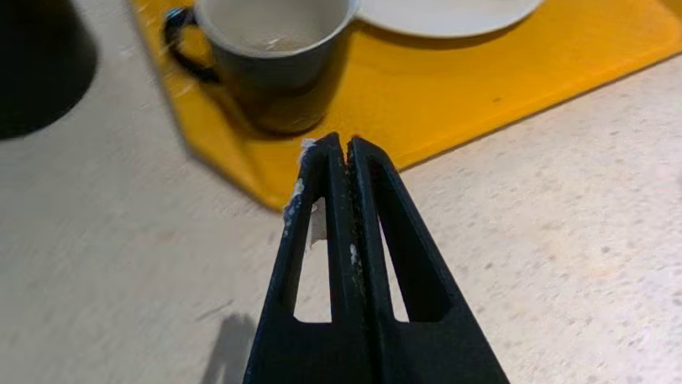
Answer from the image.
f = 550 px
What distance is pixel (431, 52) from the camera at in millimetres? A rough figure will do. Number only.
435
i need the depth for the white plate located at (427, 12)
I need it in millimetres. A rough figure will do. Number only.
443
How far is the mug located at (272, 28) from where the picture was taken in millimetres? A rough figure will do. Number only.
378
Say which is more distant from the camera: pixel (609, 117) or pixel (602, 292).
pixel (609, 117)
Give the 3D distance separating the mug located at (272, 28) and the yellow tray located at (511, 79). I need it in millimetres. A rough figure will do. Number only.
188
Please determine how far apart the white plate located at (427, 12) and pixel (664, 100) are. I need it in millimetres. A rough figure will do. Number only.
191
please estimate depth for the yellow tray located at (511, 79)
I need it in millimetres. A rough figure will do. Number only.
426
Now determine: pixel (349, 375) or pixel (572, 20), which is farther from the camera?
pixel (572, 20)
